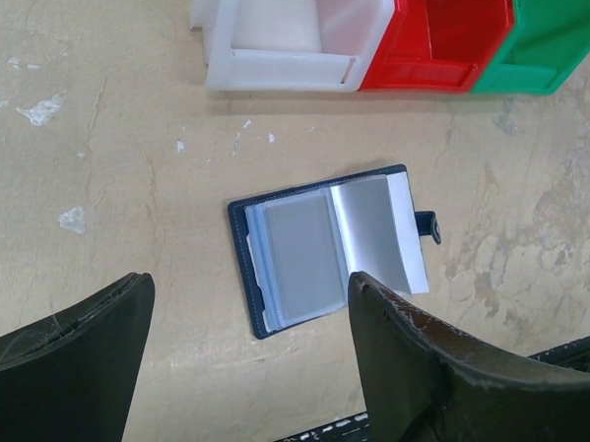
The along-axis distance from the fingertips to the red bin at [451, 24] works out to 0.292 meters.
Lining my fingers up with the red bin takes a sideways move of 0.168 meters to the right.
